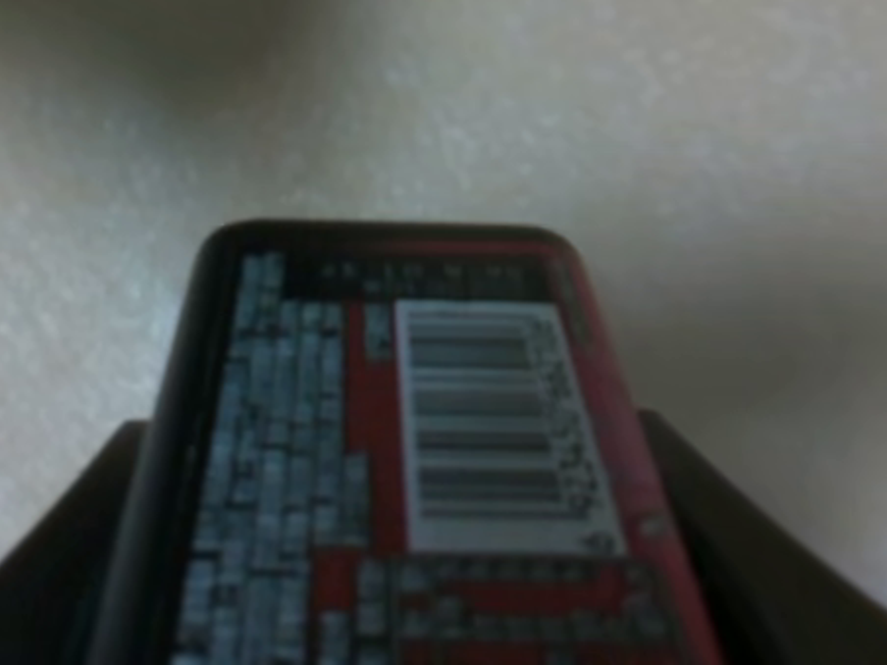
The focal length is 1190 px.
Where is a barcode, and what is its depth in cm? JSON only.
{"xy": [503, 467], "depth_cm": 8.9}
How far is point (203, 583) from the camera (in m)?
0.079
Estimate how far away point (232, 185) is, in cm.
15.0
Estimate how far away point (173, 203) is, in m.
0.150
